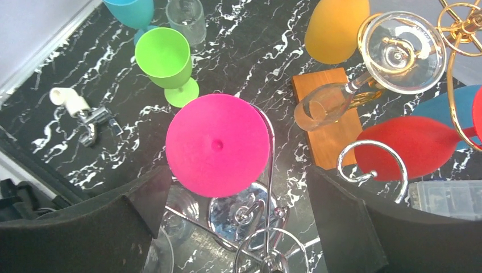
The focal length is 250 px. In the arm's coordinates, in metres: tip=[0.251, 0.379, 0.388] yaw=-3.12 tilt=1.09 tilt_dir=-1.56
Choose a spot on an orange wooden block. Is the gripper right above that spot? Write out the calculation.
Orange wooden block: at (335, 146)
Going straight down, the gripper lands at: (237, 174)
Error right in the image: about 0.213 m
Error up in the image: about 0.082 m
Image right, in the arm's axes = (cos(yaw), sin(yaw)) = (cos(-3.12), sin(-3.12)) = (-1.000, -0.022)
Image up, in the arm's axes = (-sin(yaw), cos(yaw)) = (0.022, -1.000)
Move = error right * image right + error up * image up = 0.213 * (-1.000, -0.022) + 0.082 * (0.022, -1.000) = (-0.211, -0.087) m
Target = tip + move = (0.251, 0.379) + (-0.211, -0.087) = (0.040, 0.292) m
Distance to move = sqrt((-0.211)^2 + (-0.087)^2) = 0.228 m
Lined up (within 0.02 m)? 0.228 >= 0.02, so no
